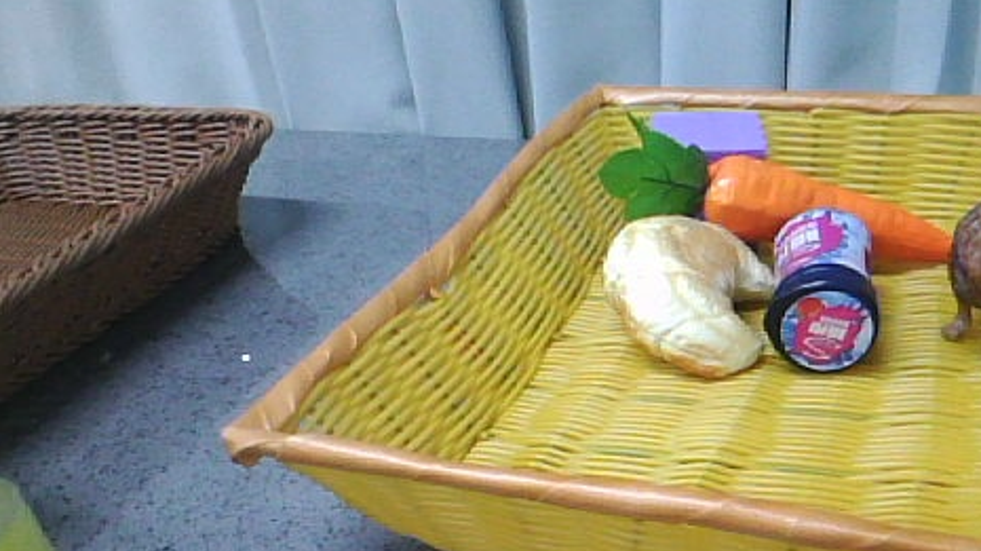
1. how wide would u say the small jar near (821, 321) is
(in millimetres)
40 millimetres
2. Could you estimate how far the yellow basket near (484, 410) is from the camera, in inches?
17.4 inches
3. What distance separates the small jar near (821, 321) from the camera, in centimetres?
45.1 centimetres
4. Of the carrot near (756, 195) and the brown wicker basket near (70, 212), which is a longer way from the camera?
the brown wicker basket
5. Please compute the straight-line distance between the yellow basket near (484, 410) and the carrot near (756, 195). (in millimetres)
178 millimetres
